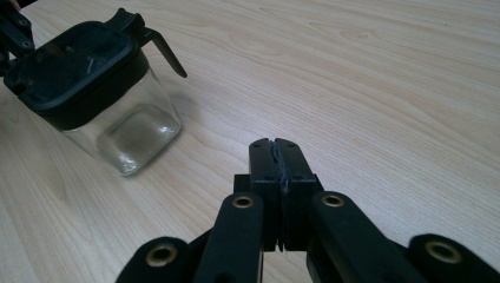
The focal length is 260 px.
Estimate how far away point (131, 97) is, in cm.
17.3
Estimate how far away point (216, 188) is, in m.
0.192
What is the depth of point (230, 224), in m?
0.061
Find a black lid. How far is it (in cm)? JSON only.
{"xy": [72, 78], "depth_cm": 14.8}
